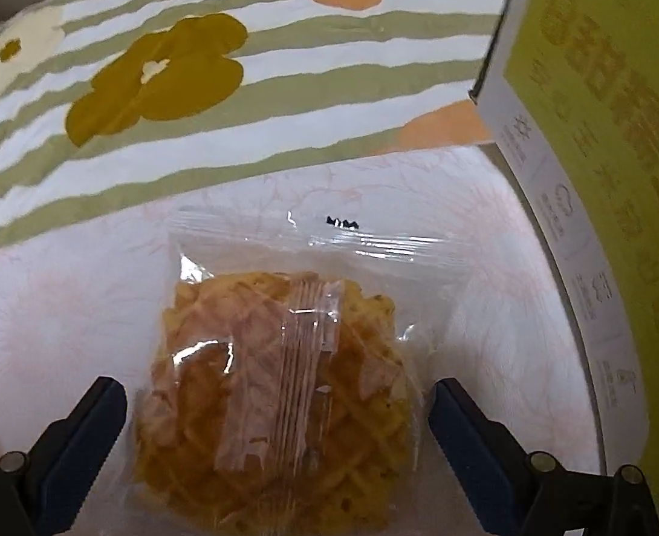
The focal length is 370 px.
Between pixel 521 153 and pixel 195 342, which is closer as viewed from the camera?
pixel 195 342

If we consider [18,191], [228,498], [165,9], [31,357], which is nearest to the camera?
[228,498]

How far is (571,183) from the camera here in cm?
11.4

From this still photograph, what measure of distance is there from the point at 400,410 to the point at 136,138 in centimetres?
42.5

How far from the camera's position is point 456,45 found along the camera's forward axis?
460 millimetres

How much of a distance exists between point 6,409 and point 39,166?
405 mm

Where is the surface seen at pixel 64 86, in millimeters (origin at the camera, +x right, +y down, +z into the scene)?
(-411, -302, 431)

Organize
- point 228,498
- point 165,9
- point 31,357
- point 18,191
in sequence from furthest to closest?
point 165,9 → point 18,191 → point 31,357 → point 228,498

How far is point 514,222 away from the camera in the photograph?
0.481ft

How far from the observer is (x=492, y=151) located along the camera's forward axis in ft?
0.531

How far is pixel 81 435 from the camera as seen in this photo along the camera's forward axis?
0.067 m

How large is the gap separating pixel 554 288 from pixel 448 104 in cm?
34.8

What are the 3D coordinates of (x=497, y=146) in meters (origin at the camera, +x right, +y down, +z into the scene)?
(0.084, -0.058, 0.161)

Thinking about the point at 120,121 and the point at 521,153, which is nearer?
the point at 521,153

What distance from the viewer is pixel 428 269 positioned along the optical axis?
0.135m

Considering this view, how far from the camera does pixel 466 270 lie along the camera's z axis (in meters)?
0.137

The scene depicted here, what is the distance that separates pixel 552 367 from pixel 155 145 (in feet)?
1.391

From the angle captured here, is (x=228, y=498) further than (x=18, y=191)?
No

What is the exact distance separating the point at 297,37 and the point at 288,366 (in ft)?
1.673

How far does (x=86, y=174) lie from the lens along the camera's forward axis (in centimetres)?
35.9

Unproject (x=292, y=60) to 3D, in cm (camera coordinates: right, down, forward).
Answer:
(-4.0, -27.9, 44.2)

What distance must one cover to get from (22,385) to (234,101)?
0.392m

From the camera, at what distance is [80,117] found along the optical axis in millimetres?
398
